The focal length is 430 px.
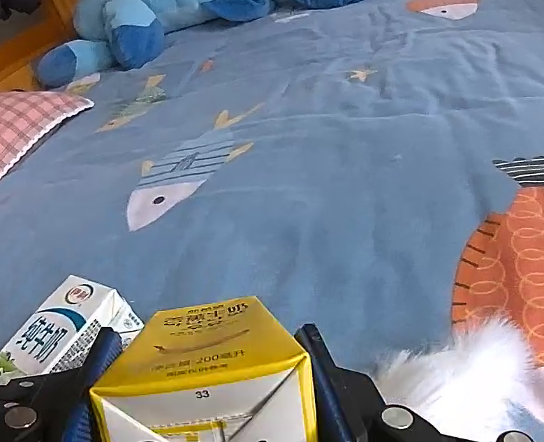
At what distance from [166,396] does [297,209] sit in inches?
9.20

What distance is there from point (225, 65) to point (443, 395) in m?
0.68

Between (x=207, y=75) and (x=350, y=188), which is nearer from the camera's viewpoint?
(x=350, y=188)

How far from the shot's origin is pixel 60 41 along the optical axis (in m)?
1.11

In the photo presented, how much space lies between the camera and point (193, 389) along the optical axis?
74 mm

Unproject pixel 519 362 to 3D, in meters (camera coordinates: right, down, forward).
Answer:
(0.087, 0.047, 0.124)

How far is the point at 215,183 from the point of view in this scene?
0.37 m

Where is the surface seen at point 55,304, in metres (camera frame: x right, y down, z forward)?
(-0.127, 0.050, 0.228)

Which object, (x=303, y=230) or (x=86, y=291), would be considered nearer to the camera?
(x=86, y=291)

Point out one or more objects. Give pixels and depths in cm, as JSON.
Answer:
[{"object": "yellow drink carton", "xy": [207, 424], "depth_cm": 7.4}, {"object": "blue fish-print bed cover", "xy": [346, 151], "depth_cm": 34.7}]

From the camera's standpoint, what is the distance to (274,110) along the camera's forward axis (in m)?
0.47

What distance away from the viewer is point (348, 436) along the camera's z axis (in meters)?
0.07

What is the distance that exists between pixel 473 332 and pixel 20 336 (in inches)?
9.10

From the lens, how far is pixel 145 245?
32.1 centimetres

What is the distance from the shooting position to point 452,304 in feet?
0.66

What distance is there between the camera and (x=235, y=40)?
0.81m

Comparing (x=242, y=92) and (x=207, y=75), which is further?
(x=207, y=75)

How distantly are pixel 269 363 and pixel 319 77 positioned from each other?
0.48 metres
